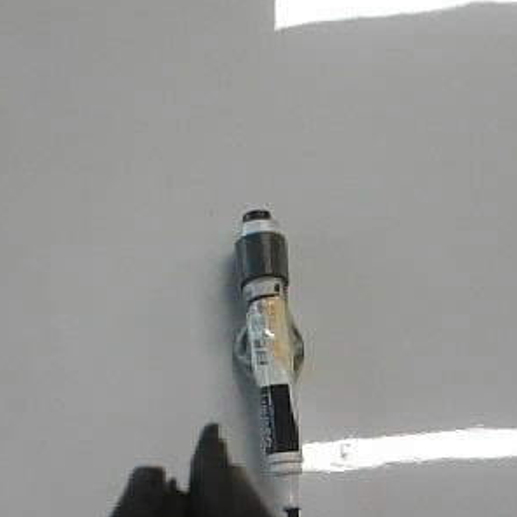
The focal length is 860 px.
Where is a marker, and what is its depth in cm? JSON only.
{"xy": [269, 362], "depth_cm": 35.1}
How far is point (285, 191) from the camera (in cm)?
39.0
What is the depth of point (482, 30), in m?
0.402
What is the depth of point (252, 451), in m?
0.367
